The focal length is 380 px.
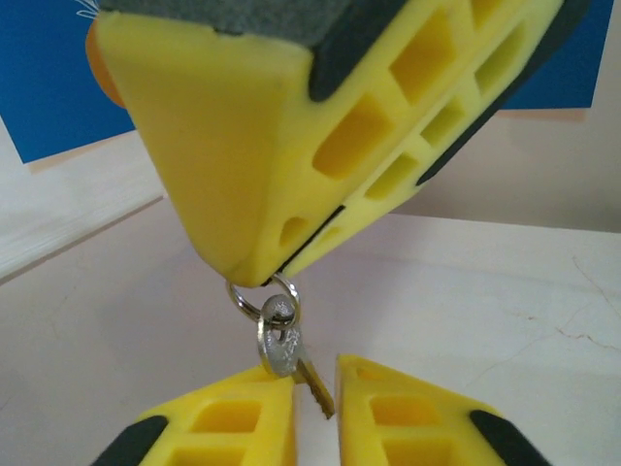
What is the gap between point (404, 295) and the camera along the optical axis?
0.37 metres

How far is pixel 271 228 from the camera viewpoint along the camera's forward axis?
47mm

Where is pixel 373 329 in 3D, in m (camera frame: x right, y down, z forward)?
(0.054, 0.085, 0.334)

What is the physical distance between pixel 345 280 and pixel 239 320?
4.65 inches

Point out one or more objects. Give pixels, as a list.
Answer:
- key (279, 345)

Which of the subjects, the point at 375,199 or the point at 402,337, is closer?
the point at 375,199

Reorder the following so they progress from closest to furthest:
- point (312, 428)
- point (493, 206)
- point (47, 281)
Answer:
point (312, 428) → point (47, 281) → point (493, 206)

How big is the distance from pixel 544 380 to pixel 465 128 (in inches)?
10.86

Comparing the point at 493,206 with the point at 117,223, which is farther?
the point at 117,223

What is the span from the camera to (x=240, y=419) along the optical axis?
0.236ft

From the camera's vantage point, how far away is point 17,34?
1.623 ft

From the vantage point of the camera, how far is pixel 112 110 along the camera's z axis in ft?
2.03

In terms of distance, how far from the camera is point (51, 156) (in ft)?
1.78

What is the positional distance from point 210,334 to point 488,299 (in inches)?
10.20

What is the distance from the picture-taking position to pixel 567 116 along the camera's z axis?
0.46 m

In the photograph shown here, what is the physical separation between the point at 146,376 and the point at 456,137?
327 millimetres

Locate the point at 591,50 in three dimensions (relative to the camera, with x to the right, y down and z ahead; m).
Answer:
(0.313, -0.202, 0.422)

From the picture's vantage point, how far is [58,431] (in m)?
0.28
